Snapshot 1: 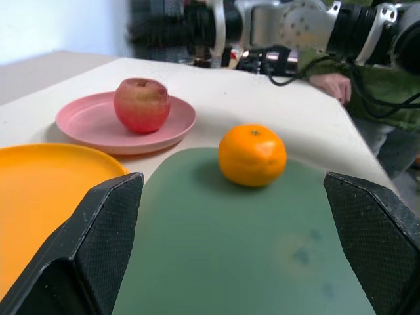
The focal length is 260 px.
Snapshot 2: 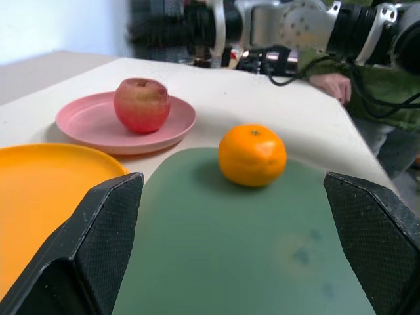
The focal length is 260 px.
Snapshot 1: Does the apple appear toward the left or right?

Left.

